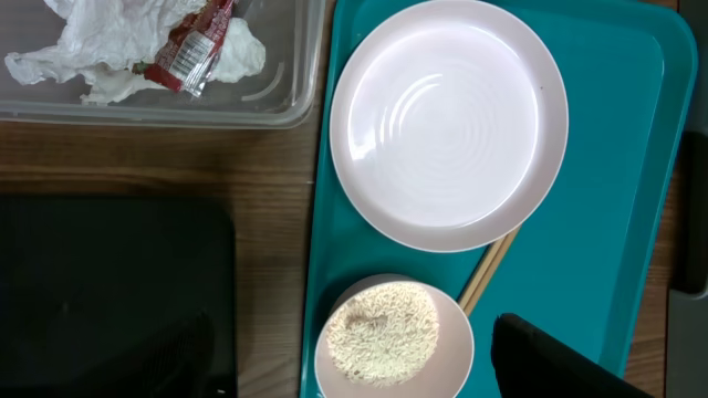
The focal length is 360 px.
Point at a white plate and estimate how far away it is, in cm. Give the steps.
Location: (448, 123)
Endpoints: (330, 126), (566, 126)
Size in pixels = 566 - 330 = 236 px
True size: about 18.5 cm
Distance = focal length * true size / size in pixels = 360 * 18.5 / 236 = 28.2 cm
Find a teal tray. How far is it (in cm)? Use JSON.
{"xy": [571, 274], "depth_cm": 32.7}
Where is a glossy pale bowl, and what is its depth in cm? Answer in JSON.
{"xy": [438, 381], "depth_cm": 28.8}
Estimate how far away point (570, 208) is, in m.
0.32
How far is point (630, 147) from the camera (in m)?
0.31
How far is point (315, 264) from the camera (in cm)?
28.7
